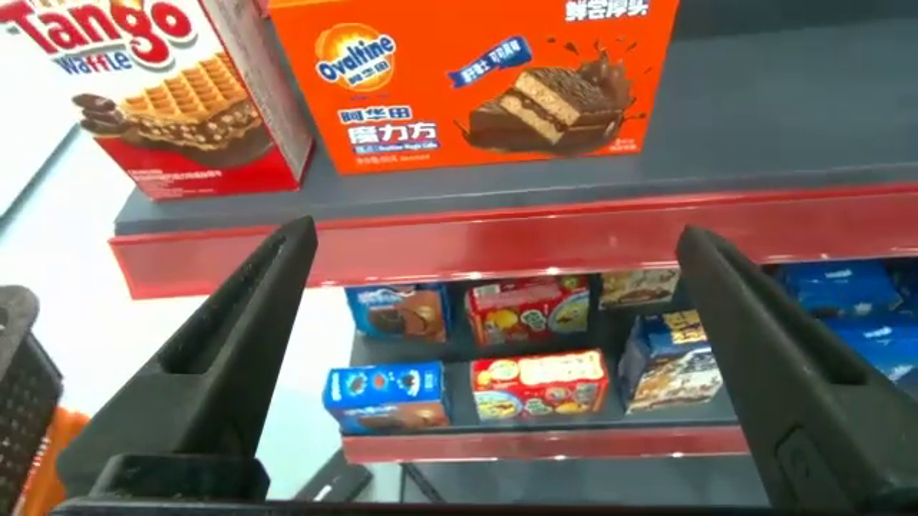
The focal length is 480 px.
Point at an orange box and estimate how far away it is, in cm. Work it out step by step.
Position in the image: (476, 80)
Edges: (300, 87), (656, 87)
Size in the image = 656 - 300 = 356 px
Real size ≈ 16.4 cm
Distance = focal length × real size / size in the image = 480 × 16.4 / 356 = 22.1 cm
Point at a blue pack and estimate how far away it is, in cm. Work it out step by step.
Position in the image: (380, 399)
Edges: (323, 403), (443, 392)
Size in the image = √((443 - 323)² + (403 - 392)²) = 121 px
Real size ≈ 13.4 cm
Distance = focal length × real size / size in the image = 480 × 13.4 / 121 = 53.2 cm
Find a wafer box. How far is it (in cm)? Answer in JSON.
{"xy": [174, 83], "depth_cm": 20.5}
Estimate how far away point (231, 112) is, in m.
0.218
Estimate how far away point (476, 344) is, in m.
0.605
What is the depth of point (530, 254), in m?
0.246
